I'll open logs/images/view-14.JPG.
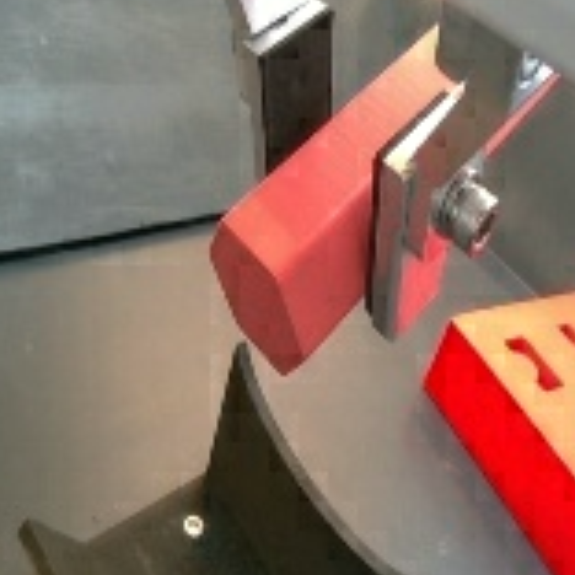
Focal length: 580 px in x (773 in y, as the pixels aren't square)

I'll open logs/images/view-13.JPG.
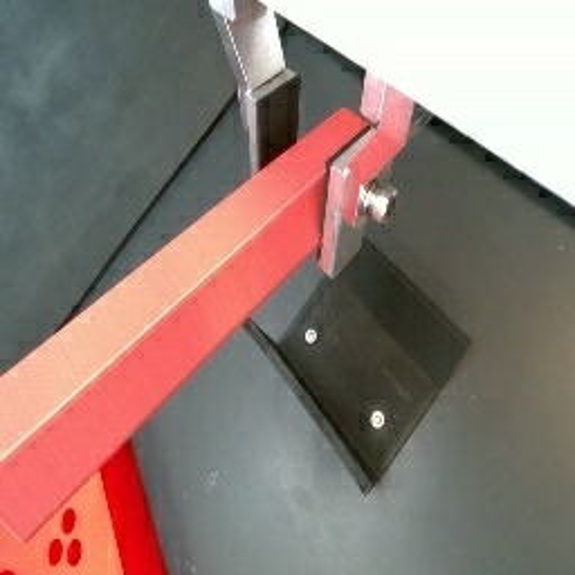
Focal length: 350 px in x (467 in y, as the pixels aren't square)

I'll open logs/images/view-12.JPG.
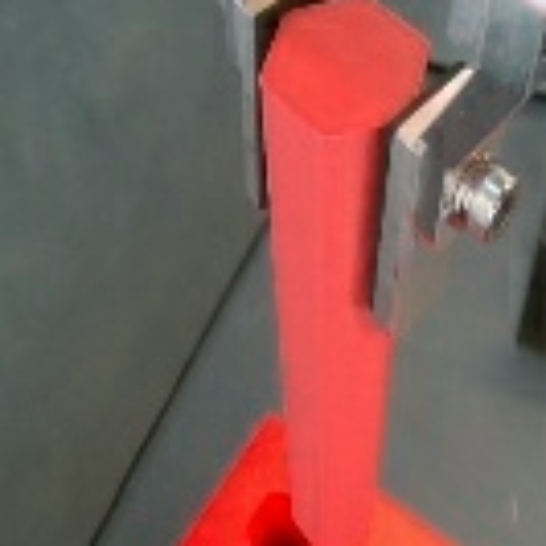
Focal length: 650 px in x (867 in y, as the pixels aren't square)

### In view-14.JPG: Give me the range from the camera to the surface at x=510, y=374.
37.8 centimetres

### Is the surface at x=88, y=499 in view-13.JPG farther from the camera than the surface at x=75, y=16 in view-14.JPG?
No

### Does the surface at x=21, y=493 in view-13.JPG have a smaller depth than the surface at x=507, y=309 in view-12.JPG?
Yes

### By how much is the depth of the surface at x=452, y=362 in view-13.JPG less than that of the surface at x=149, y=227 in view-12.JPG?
20.3 centimetres

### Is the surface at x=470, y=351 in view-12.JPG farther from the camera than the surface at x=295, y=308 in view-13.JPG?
Yes

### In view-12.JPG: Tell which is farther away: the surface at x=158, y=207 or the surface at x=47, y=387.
The surface at x=158, y=207

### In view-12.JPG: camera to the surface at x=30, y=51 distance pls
43.0 centimetres

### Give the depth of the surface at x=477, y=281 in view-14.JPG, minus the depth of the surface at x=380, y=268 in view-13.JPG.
28.4 centimetres

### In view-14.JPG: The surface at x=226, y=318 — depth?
40.7 centimetres

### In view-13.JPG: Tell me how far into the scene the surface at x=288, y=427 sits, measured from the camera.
30.6 centimetres

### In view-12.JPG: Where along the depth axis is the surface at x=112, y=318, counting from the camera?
42.7 centimetres

